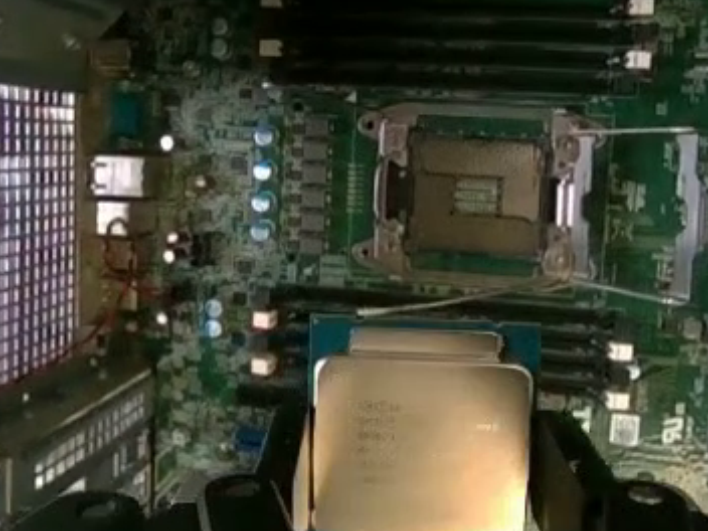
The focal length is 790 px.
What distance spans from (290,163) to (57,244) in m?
0.102

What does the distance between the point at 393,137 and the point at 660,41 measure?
11.5 cm

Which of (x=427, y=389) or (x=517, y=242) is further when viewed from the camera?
(x=517, y=242)

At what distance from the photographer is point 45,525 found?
0.097 meters

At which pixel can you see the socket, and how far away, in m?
[481, 194], 0.331 m

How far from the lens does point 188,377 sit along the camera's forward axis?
37.1 centimetres

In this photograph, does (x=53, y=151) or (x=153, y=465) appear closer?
(x=53, y=151)

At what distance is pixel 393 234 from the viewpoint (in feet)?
1.110

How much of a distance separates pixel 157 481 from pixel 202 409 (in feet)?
0.143

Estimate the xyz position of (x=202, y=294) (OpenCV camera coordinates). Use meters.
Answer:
(-0.069, 0.013, 0.363)

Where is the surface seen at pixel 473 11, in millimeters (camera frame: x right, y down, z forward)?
(49, -105, 320)

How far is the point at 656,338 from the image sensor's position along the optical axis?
32.8 cm

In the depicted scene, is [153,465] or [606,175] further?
[153,465]

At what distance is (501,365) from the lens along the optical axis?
0.458ft

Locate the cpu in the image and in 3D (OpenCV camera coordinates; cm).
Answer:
[415,453], at (1.1, 3.3, 14.0)

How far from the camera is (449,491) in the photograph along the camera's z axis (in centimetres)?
13.9

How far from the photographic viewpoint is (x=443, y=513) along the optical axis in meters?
0.140

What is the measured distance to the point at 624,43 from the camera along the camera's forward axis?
0.307m

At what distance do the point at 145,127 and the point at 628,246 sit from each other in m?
0.217
